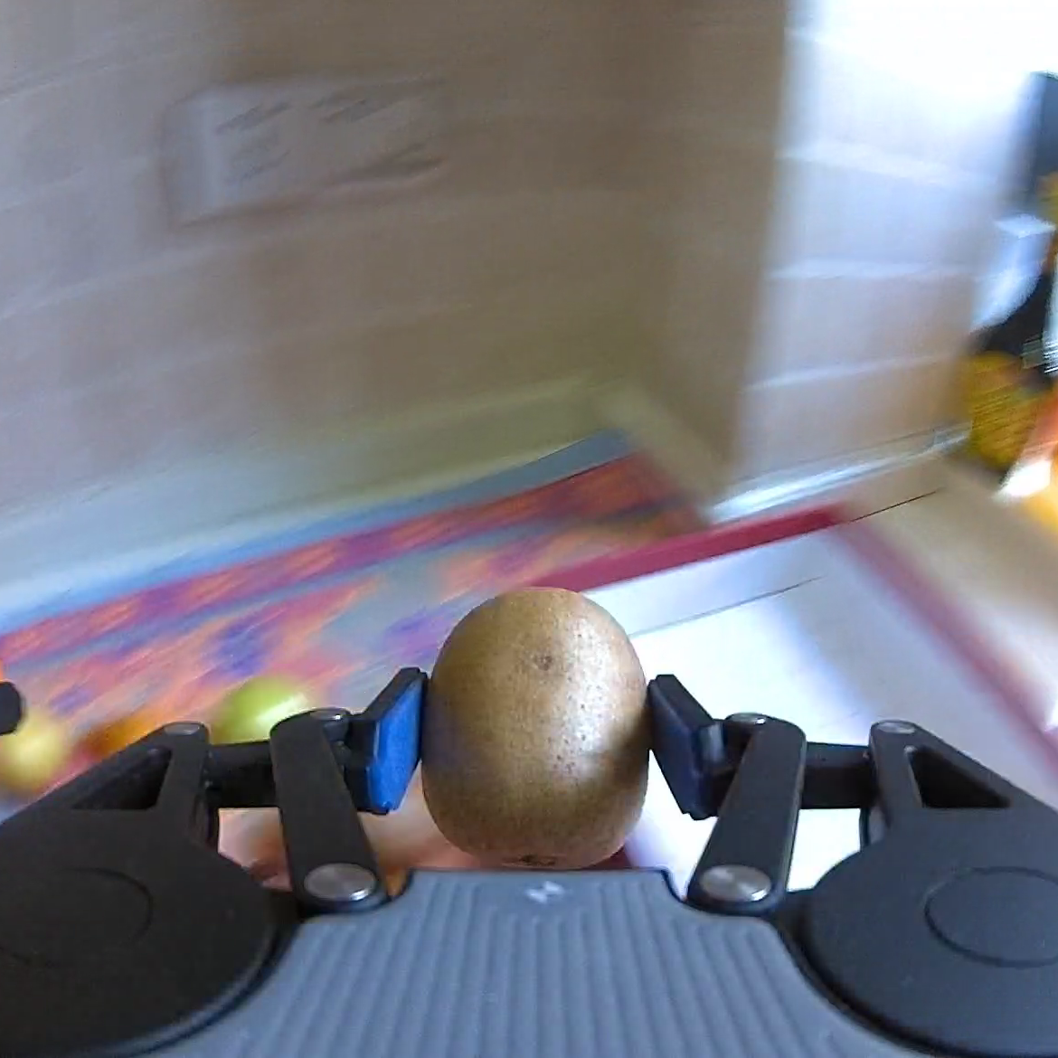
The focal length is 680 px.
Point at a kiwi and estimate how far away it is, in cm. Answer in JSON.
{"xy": [536, 729], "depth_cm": 11.7}
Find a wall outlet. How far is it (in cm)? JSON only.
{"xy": [308, 141], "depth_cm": 37.8}
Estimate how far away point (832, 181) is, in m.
0.343
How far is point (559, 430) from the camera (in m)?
0.594
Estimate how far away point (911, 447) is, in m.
0.520
